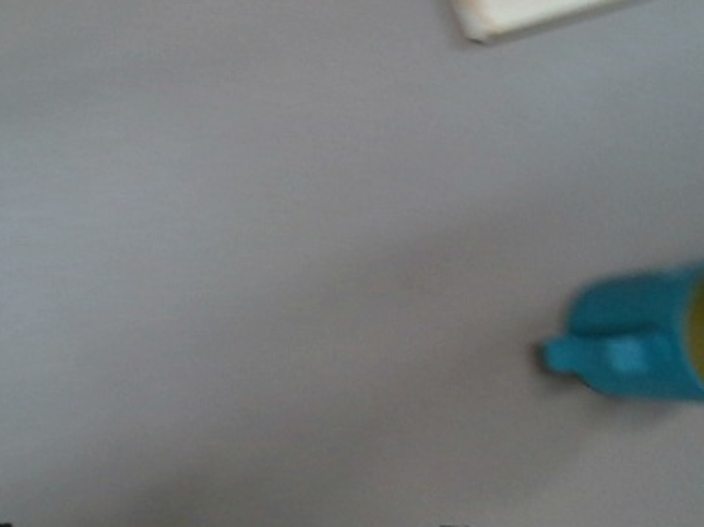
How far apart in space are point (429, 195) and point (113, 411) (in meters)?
0.221

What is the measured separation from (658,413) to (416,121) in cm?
24.6

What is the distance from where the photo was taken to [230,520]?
1.212ft

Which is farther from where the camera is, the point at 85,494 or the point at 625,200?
the point at 625,200

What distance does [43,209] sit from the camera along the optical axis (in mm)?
353

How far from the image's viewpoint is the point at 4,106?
35.2 cm

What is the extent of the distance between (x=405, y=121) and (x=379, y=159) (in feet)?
0.101

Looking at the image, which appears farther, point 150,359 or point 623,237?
point 623,237

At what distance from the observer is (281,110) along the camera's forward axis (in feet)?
1.344

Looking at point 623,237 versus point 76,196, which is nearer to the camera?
point 76,196

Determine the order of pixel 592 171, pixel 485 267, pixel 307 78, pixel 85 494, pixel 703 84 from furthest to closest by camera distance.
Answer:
1. pixel 703 84
2. pixel 592 171
3. pixel 485 267
4. pixel 307 78
5. pixel 85 494

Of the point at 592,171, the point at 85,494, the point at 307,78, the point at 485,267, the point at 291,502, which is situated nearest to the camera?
the point at 85,494

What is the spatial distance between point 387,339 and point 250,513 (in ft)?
0.402

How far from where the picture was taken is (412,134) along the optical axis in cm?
44.0

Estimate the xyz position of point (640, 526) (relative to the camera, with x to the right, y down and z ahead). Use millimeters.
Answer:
(179, 164, 466)

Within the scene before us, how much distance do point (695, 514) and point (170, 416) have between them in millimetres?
346

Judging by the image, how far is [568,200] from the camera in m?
0.477

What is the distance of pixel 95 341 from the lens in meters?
0.355

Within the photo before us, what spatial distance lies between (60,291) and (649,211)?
380mm

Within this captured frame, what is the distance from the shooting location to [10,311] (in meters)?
0.341

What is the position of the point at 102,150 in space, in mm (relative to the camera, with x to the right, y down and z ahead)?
(-132, -60, 368)

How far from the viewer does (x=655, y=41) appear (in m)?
0.521

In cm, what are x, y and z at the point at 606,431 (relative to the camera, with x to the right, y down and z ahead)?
(15.8, 10.6, 46.6)
